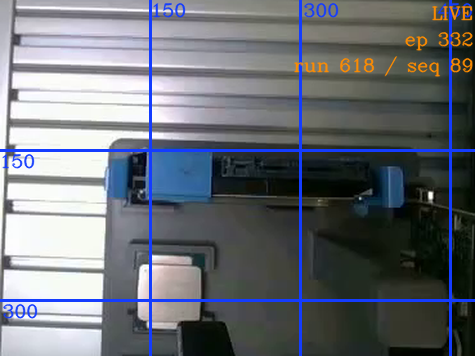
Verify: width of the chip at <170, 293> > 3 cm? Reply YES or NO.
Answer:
YES
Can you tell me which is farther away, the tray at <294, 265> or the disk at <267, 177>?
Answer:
The tray
